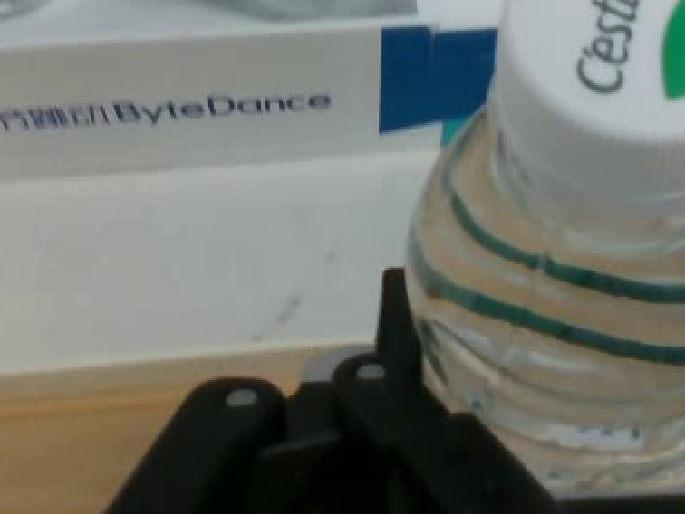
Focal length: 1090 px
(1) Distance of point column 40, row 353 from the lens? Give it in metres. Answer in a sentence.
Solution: Point column 40, row 353 appears at a camera distance of 0.380 m.
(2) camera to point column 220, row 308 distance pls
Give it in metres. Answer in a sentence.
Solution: Point column 220, row 308 appears at a camera distance of 0.387 m.
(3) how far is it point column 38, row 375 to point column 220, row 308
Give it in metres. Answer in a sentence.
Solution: Between point column 38, row 375 and point column 220, row 308, the distance is 0.064 m.
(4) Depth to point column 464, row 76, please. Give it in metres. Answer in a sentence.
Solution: Along the camera's viewing axis, point column 464, row 76 is 0.372 m out.
